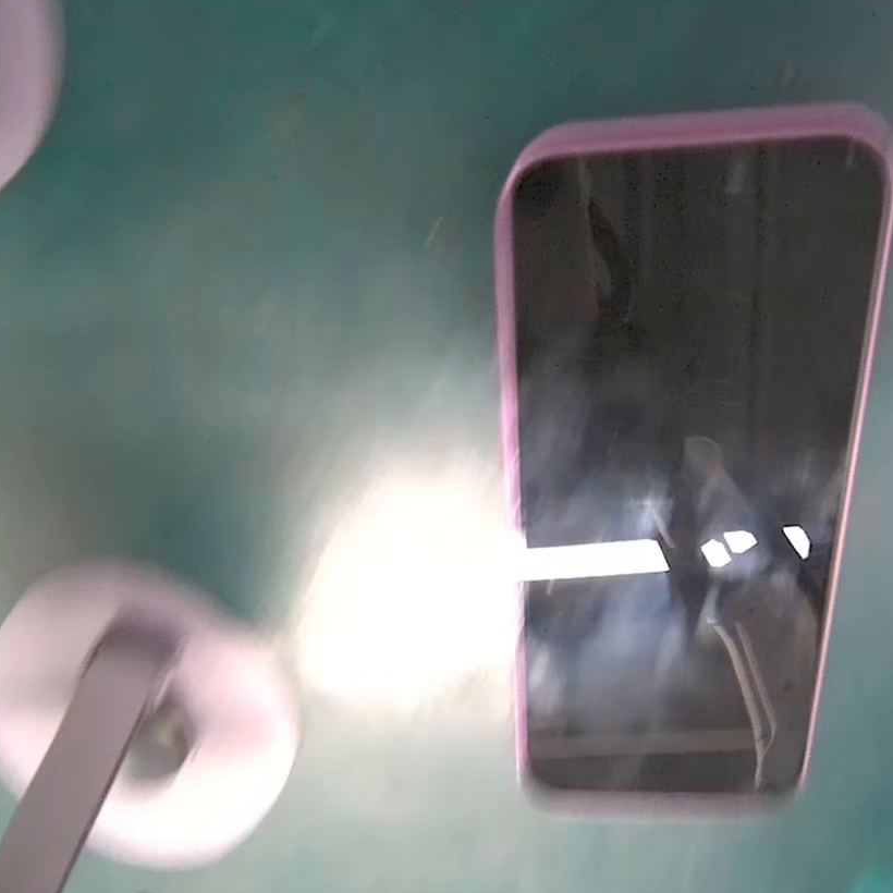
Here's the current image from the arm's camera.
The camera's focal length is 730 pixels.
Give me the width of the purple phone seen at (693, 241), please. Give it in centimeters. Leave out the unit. 7.4
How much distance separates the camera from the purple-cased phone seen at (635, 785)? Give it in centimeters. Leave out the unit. 19.2
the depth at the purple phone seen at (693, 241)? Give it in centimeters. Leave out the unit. 14.1
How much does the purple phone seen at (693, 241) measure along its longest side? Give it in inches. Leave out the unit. 5.9
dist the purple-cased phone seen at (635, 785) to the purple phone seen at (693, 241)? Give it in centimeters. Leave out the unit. 12.5
